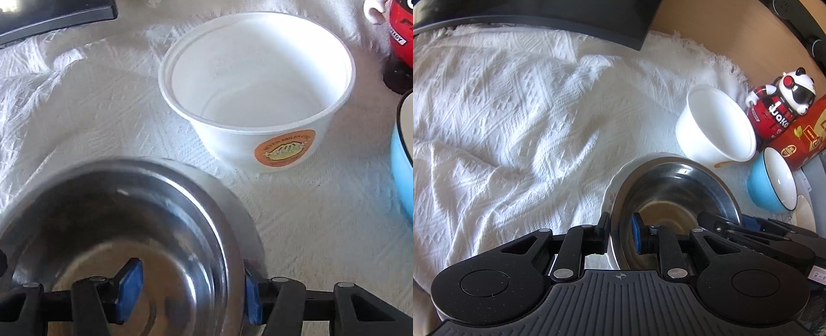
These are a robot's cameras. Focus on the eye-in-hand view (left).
Which has more distance from the camera: the steel bowl at (x=118, y=221) or the white plastic bowl at (x=258, y=83)?
A: the steel bowl
B: the white plastic bowl
B
is the point at (x=88, y=39) behind the point at (x=212, y=21) depth-wise
A: No
B: Yes
B
Could you estimate how far the point at (x=220, y=13) is from the camera?
A: 224 millimetres
B: 332 millimetres
B
depth from camera for the point at (x=36, y=323)
A: 31 millimetres
B: 117 millimetres
C: 60 millimetres
D: 16 millimetres
C
what is distance of the point at (x=105, y=233) to the camera
A: 286 millimetres
B: 163 millimetres
B
What's the depth of the point at (x=365, y=279) in this frame?
A: 741 millimetres
B: 184 millimetres
C: 369 millimetres
D: 1486 millimetres
B
Depth estimate for the point at (x=349, y=36), please.
A: 148 millimetres
B: 305 millimetres
B
